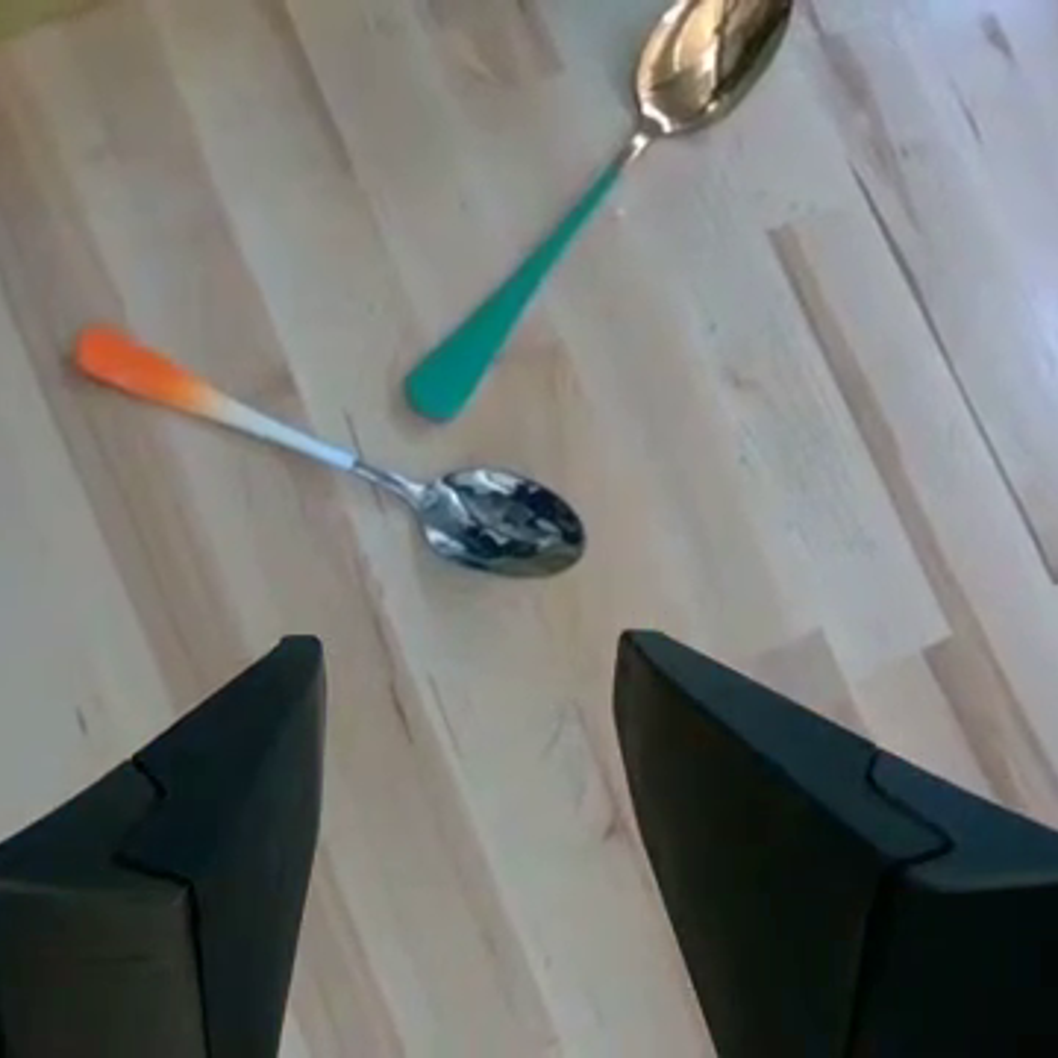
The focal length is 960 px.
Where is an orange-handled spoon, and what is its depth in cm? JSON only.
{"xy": [501, 524], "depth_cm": 29.5}
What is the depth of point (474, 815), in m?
0.296
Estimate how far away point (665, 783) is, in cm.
9.2
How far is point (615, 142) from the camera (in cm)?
34.2
